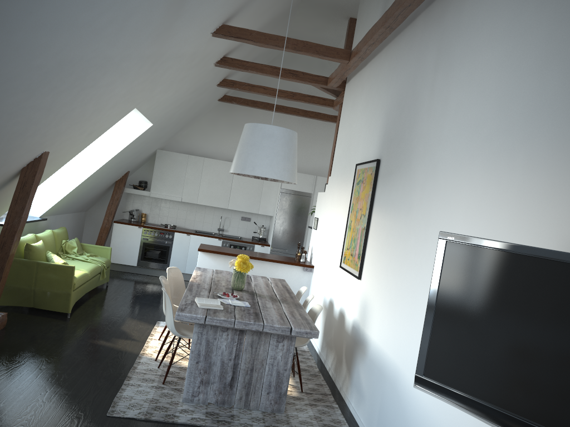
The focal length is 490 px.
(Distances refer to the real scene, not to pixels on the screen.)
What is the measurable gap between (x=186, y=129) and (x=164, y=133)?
1.22 meters

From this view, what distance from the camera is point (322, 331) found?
6.00m

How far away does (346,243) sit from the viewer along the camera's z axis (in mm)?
5440

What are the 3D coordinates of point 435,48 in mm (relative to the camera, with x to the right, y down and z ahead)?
(1164, -1281, 3830)

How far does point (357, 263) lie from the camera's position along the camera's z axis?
4.91 meters

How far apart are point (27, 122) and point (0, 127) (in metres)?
0.31

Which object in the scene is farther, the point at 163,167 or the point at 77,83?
the point at 163,167

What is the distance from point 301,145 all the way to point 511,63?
7.54 metres

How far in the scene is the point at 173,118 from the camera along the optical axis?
8.06 m

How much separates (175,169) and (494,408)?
8.34 metres

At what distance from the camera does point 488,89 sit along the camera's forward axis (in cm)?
289

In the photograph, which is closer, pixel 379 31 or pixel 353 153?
pixel 379 31

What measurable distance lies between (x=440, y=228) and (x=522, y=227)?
2.91 ft

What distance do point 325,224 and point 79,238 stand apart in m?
5.28

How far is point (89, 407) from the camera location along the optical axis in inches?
145

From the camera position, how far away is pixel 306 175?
9.42 m

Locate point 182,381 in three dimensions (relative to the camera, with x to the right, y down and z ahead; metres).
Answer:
(-0.92, 1.51, 4.43)

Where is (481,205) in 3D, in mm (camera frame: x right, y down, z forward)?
(1096, -42, 2748)

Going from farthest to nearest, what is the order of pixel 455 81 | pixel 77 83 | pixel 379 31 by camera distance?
pixel 379 31 > pixel 77 83 > pixel 455 81

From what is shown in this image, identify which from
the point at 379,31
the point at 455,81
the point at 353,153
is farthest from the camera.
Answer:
the point at 353,153

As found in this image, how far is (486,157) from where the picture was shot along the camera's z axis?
2786 mm

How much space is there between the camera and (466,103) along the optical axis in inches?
124

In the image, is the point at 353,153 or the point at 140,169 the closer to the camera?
the point at 353,153
